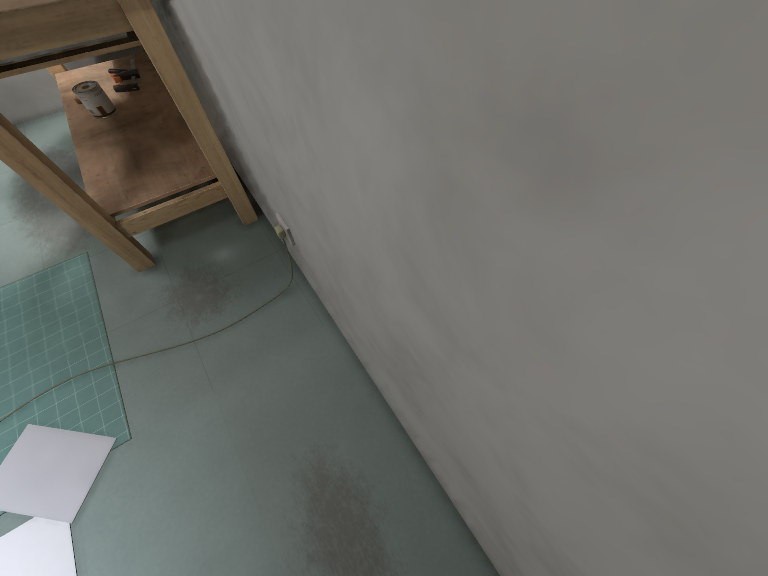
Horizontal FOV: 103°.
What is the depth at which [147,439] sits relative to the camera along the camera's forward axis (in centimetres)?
98.3

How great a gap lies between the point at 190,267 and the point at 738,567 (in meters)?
1.563

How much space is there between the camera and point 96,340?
1.151 meters

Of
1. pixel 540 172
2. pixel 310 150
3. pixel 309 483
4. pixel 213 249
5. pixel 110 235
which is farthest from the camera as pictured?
pixel 213 249

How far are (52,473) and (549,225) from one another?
57.56 inches

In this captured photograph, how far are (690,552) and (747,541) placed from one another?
50mm

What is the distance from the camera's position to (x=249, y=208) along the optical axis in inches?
54.66

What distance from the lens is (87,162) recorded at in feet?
4.257

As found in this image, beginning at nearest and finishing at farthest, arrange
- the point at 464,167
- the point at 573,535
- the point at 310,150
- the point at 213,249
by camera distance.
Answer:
1. the point at 464,167
2. the point at 573,535
3. the point at 310,150
4. the point at 213,249

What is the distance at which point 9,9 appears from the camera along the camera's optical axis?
0.654 metres

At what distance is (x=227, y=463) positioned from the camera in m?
0.950

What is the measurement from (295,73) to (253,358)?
1009mm

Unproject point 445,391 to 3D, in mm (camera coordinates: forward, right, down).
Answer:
(422, 85, 142)

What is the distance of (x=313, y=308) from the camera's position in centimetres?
122.4

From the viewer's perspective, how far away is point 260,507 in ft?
2.932

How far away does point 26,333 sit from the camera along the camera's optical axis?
3.820 ft

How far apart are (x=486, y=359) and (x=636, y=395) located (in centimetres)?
12.4

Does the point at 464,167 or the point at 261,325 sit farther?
the point at 261,325

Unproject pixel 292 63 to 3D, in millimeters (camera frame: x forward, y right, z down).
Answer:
(313, -93, -229)

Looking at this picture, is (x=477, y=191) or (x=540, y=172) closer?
(x=540, y=172)

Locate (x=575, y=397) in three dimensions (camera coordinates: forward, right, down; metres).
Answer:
(0.195, 0.122, 0.070)

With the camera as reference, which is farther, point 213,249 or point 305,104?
point 213,249

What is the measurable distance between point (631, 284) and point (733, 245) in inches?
1.40
